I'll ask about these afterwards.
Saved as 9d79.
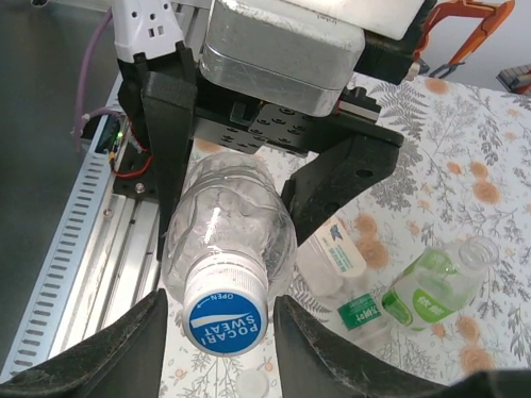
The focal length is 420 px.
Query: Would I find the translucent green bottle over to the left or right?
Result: Right.
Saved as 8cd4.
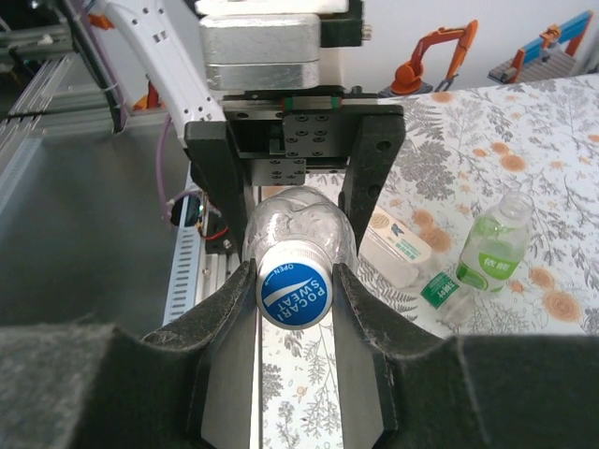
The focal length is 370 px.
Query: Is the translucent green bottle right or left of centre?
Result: Right.
